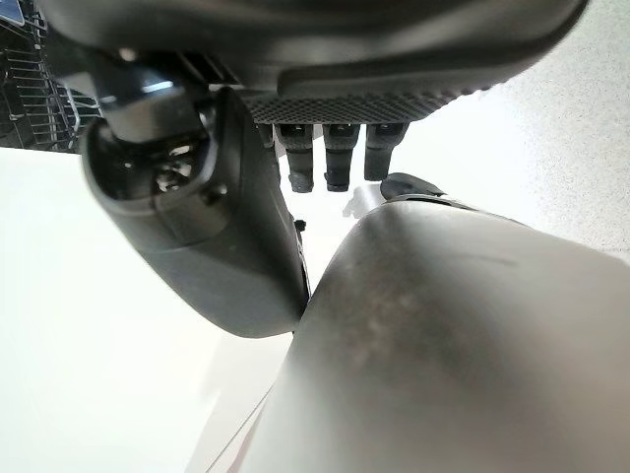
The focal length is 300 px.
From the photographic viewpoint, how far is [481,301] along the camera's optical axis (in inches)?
3.32

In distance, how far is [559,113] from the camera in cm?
54.7

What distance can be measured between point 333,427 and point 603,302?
0.111 m

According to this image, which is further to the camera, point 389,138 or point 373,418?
point 389,138

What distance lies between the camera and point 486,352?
0.071m

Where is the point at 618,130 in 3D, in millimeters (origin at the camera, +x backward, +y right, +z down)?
(-508, 526, -199)

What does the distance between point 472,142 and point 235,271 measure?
0.685 metres

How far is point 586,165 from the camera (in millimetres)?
534

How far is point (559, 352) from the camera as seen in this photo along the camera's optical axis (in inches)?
3.67

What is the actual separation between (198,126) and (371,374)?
6.6 cm

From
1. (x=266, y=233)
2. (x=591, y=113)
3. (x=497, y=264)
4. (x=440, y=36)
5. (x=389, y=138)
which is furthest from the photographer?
(x=591, y=113)

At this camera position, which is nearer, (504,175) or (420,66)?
(420,66)

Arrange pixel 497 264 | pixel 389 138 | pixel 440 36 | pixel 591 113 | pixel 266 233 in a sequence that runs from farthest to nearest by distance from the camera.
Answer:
pixel 591 113 → pixel 389 138 → pixel 497 264 → pixel 266 233 → pixel 440 36

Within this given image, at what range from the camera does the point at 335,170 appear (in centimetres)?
18.9

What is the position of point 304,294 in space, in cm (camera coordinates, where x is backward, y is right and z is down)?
(-9.5, -0.3, 1.5)

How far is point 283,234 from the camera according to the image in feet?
0.237

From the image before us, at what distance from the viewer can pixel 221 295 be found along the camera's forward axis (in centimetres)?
7.4

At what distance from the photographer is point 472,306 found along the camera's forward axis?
83mm

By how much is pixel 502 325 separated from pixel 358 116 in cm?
8.1

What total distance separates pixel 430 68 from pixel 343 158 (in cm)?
12.6

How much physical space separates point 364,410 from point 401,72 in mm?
68

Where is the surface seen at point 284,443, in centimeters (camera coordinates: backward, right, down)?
(-6.4, -0.6, 4.3)

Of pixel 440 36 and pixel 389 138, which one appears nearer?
pixel 440 36
